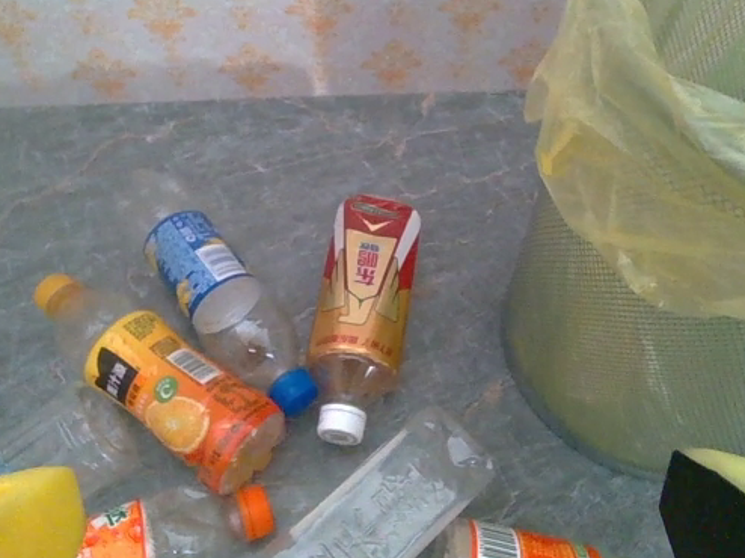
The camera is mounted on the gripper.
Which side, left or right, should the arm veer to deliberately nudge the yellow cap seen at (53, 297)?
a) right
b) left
b) left
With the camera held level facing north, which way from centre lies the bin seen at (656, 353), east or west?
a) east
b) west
a) east
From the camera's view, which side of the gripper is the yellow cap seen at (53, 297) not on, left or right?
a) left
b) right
b) right
